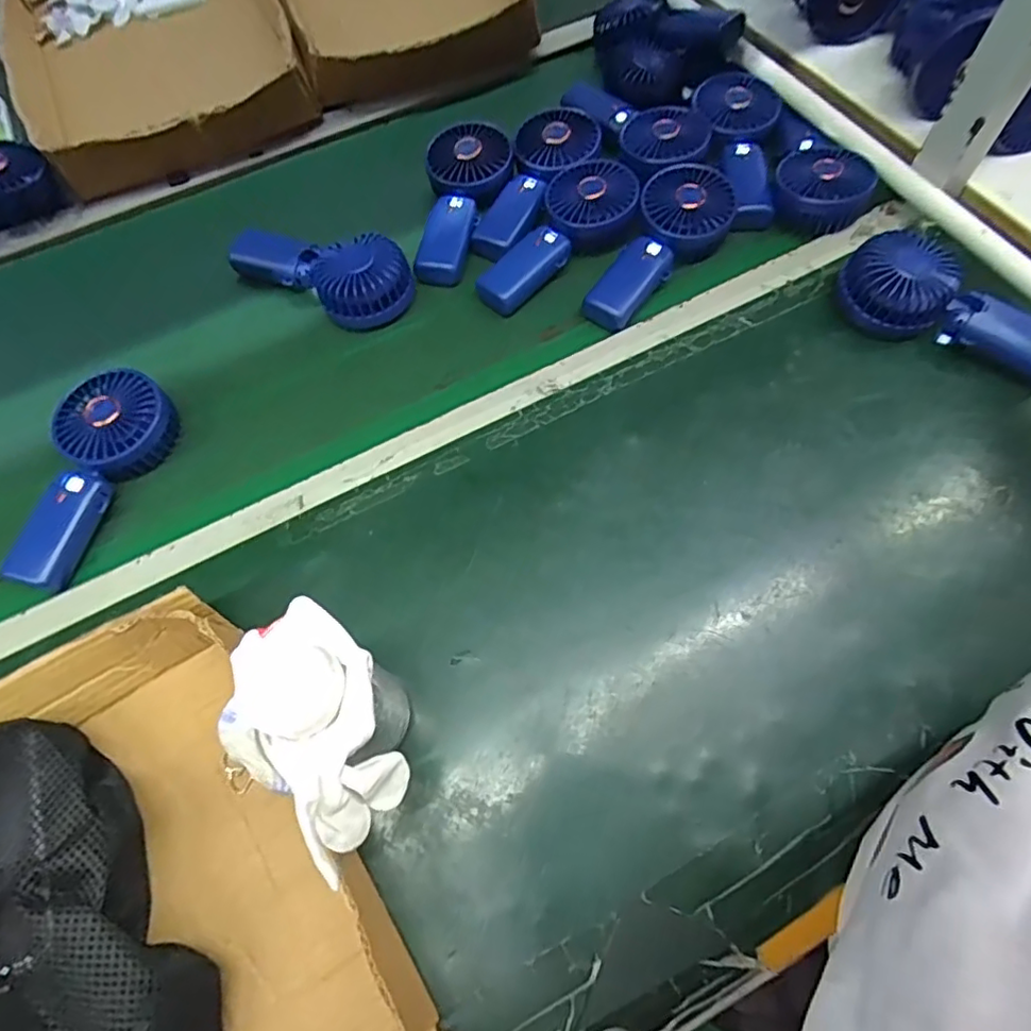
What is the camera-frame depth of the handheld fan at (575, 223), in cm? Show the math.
Opposite edges: (477, 292), (639, 181)
Real span across the view ~ 18.7 cm
Span in pixels = sqrt((639 - 477)**2 + (292 - 181)**2) = 196 px
Focal length ~ 620 px
Depth = focal length * real span / span in pixels = 620 * 18.7 / 196 = 59.2 cm
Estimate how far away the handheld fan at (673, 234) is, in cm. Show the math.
Opposite edges: (703, 164), (612, 333)
Real span across the view ~ 18.1 cm
Span in pixels = sqrt((703 - 612)**2 + (333 - 164)**2) = 192 px
Depth = focal length * real span / span in pixels = 620 * 18.1 / 192 = 58.4 cm
